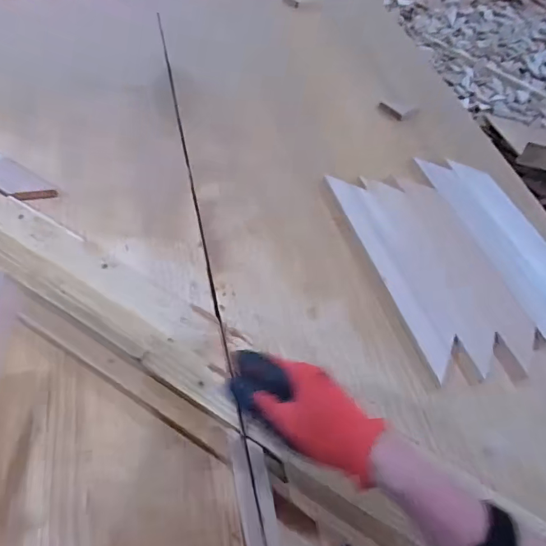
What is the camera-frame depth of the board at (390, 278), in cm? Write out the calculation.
Edges: (330, 176), (444, 376)
Physical span across the line of sight ≈ 34.9 cm
Span in the image = sqrt((444 - 330)^2 + (376 - 176)^2) = 230 px
Focal length ≈ 420 px
Depth = focal length * physical span / span in the image = 420 * 34.9 / 230 = 63.7 cm
